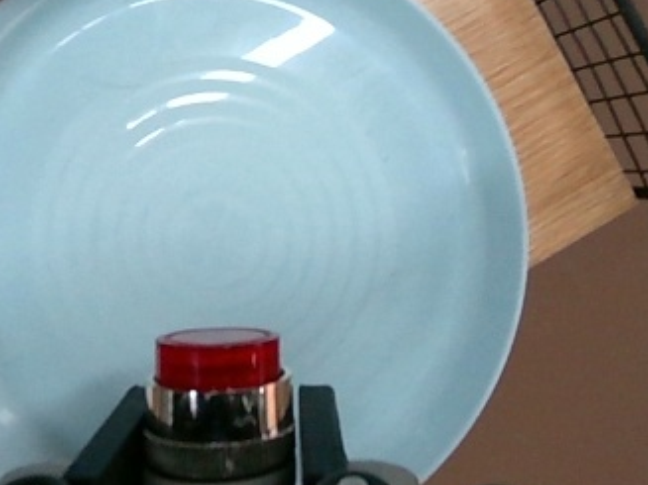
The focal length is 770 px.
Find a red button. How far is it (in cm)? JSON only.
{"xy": [197, 359], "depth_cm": 13.4}
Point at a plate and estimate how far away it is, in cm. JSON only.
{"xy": [205, 125], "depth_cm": 22.7}
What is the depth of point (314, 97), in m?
0.230
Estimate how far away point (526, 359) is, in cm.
41.0
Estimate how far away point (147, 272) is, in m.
0.224
